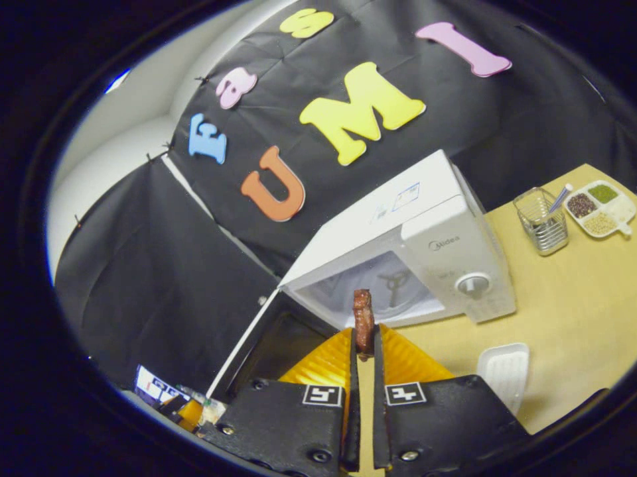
Distance (the spot at pixel [231, 147], the empty white dish at [505, 371]) (meters): 1.209
Distance (the white microwave at [433, 246], the spot at pixel [417, 105]) (meters): 0.555
Distance (the spot at pixel [428, 245], the spot at pixel [220, 226]) (meters): 1.189
Distance (the spot at pixel [497, 292], the spot at pixel [353, 136]) (meters): 0.661
